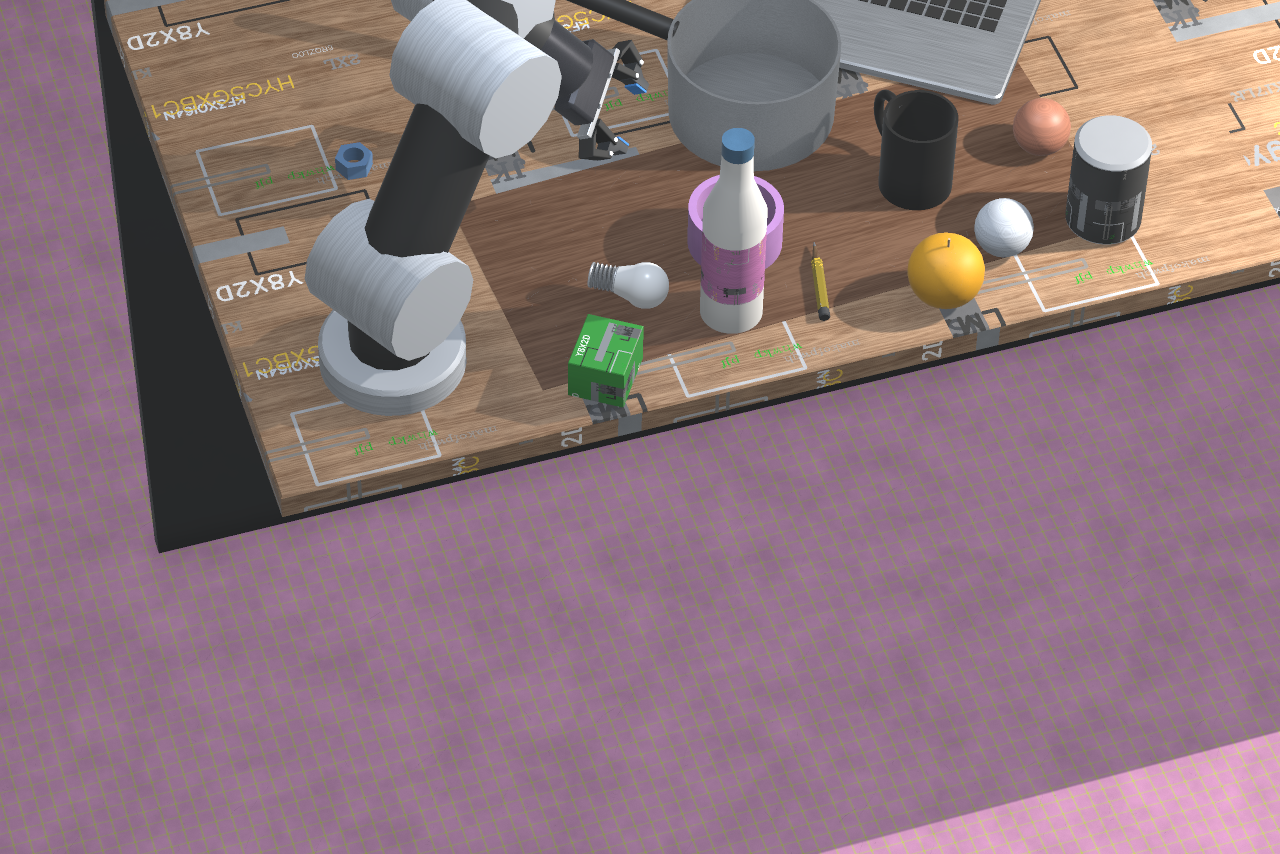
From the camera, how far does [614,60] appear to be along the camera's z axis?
13.378ft

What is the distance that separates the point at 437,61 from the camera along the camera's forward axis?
3.802 metres

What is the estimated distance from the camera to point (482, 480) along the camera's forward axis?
5086 mm

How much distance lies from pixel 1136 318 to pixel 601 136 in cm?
137.5

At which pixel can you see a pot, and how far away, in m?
(745, 73), 4.261 m

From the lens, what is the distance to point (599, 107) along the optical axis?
4.053 metres

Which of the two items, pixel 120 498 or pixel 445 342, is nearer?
pixel 445 342

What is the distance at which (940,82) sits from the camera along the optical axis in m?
4.245

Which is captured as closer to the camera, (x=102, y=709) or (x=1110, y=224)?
(x=1110, y=224)

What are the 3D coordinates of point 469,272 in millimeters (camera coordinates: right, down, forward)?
(-156, -142, 3908)

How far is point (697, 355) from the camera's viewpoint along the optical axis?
4020 millimetres

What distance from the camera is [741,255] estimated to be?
3.956 metres

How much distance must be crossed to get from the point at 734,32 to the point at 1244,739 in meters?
1.123

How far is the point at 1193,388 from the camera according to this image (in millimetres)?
5194

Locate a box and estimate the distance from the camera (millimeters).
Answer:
(605,360), 3952 millimeters

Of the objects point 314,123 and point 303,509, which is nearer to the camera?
point 303,509

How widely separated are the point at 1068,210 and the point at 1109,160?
0.095m

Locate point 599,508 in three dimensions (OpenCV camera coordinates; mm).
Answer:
(-48, 97, 5060)

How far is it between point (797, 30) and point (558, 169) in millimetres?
283
